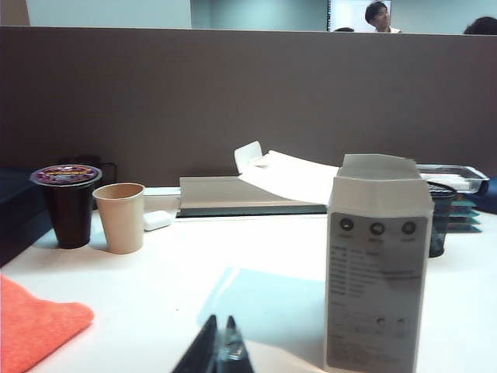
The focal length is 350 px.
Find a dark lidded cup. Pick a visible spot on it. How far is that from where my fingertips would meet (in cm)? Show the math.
Where the fingertips would meet: pixel (220, 328), depth ≈ 9.5 cm
Dark lidded cup: pixel (68, 203), depth ≈ 52.1 cm
Ahead = object depth - fingertip depth = 52.1 - 9.5 = 42.6 cm
Right of the fingertips ≈ -26.5 cm
Down from the fingertips ≈ -1.4 cm
Straight-line distance = √(ahead² + right² + down²) = √(42.6² + (-26.5)² + (-1.4)²) = 50.2 cm
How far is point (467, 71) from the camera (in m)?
0.75
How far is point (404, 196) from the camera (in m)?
0.27
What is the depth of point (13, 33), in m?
0.66
